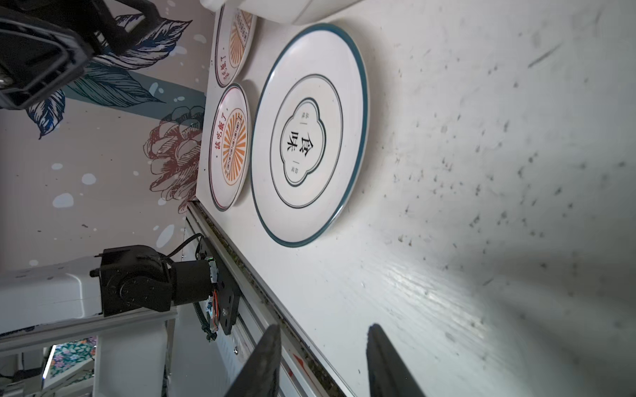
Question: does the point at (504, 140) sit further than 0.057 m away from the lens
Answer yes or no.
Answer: yes

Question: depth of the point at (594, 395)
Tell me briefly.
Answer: Maybe 0.082 m.

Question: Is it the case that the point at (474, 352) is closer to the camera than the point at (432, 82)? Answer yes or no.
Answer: yes

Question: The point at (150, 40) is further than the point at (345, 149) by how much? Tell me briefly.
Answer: Just about 0.350 m.

